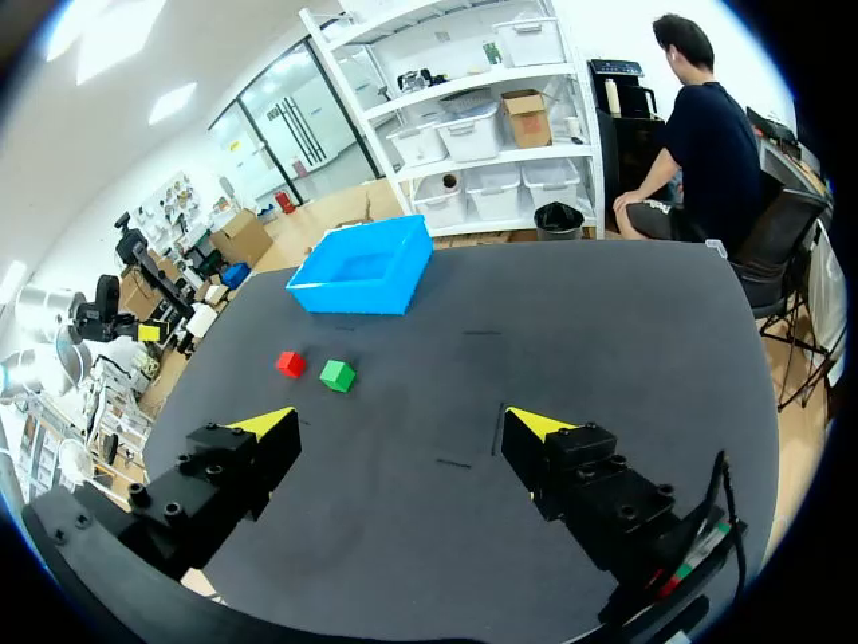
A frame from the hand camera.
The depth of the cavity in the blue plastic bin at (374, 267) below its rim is 7.1 centimeters.
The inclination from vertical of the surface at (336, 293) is 5°.
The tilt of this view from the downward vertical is 45°.
